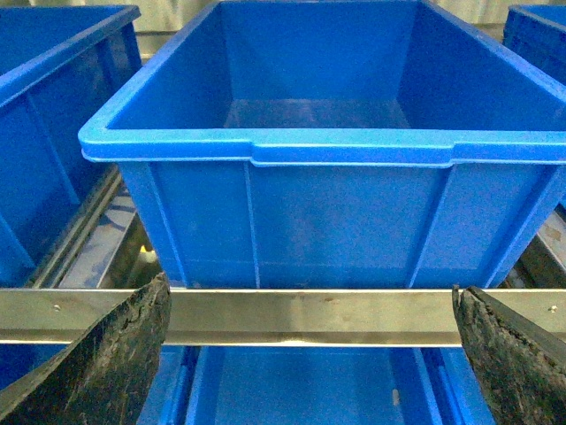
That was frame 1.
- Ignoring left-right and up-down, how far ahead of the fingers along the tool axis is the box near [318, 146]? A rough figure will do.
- ~5 inches
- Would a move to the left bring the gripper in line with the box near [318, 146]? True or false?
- False
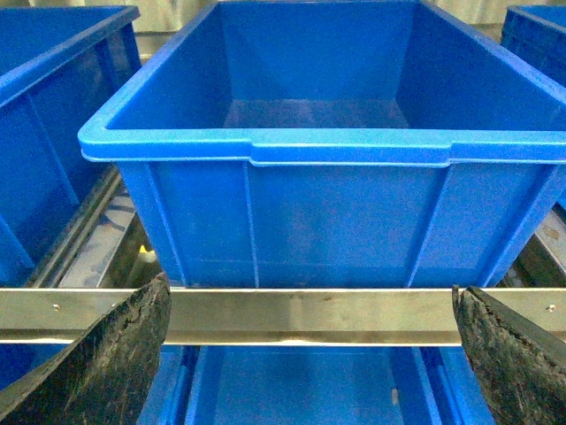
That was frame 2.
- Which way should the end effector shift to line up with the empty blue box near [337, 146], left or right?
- Right
